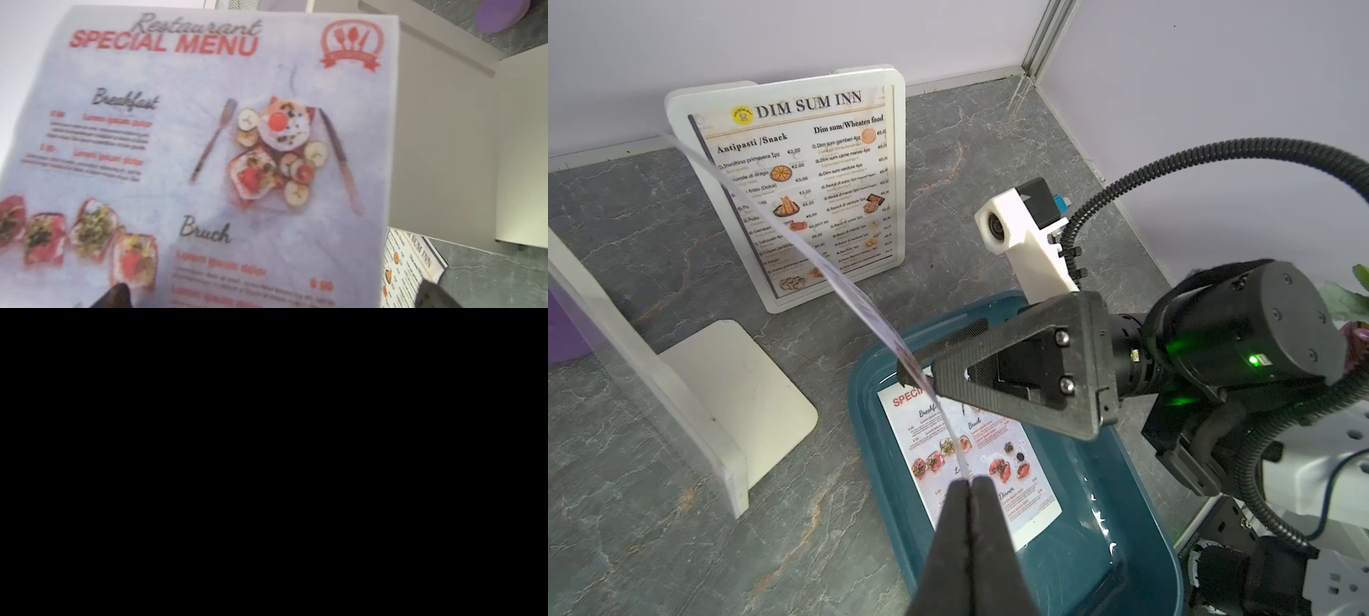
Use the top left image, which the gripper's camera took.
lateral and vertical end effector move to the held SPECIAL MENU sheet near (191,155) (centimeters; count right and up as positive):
(-2.7, 3.5)
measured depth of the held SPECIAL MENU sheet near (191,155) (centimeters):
10.2
